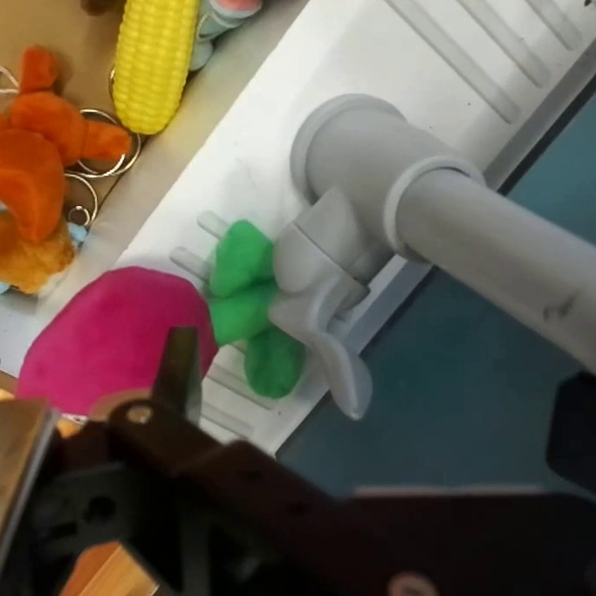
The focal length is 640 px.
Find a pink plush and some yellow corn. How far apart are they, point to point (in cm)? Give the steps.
Pink plush: pixel (95, 352), depth ≈ 22.6 cm
Yellow corn: pixel (160, 8), depth ≈ 26.8 cm
Offset in the image plane ≈ 14.1 cm
Depth offset = 26.8 - 22.6 = 4.2 cm
Distance = sqrt(offset in the image plane^2 + depth offset^2) = sqrt(14.1^2 + 4.2^2) = 14.7 cm
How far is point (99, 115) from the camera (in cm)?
31.3
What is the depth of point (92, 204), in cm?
33.1
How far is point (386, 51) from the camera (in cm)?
24.4
